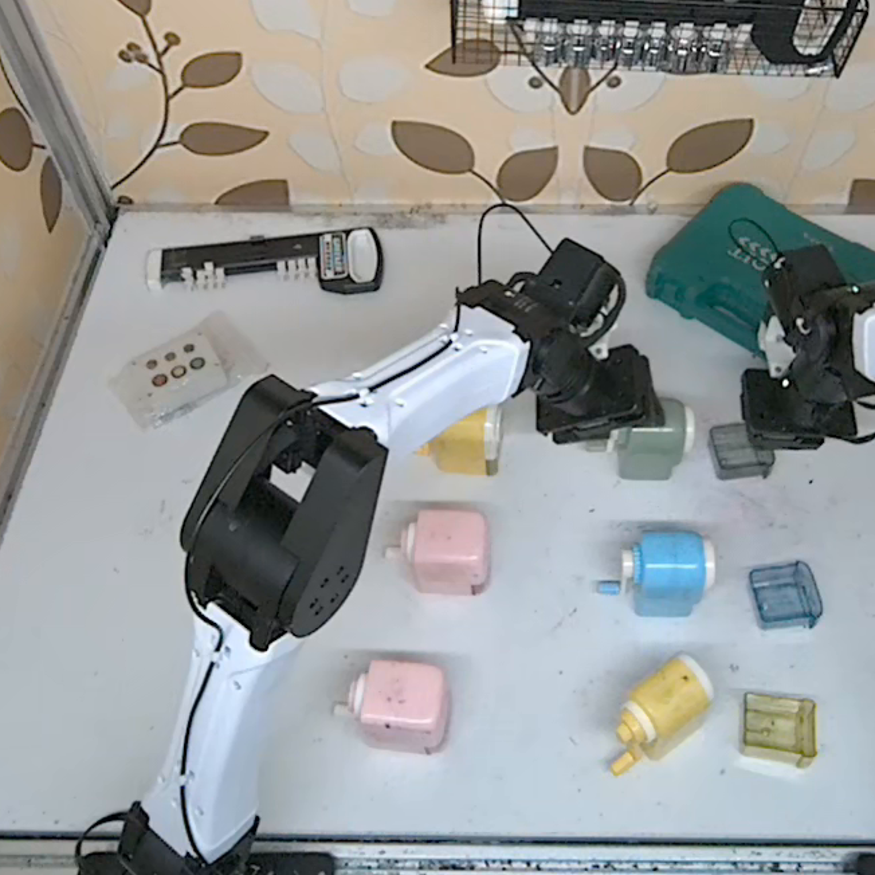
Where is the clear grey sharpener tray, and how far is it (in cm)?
(736, 460), 100.0 cm
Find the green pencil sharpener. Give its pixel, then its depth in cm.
(647, 454), 95.6 cm
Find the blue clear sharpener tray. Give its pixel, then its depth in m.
(787, 596), 0.920 m
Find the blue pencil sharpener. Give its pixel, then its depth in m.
(663, 572), 0.850 m
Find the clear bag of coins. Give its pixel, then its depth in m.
(212, 356), 1.058 m
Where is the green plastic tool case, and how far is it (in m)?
(740, 255), 1.113 m
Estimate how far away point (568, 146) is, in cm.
118.8
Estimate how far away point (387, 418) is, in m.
0.585
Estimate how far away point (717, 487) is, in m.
0.989
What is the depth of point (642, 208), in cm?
126.1
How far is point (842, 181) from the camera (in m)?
1.230
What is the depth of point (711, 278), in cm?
109.4
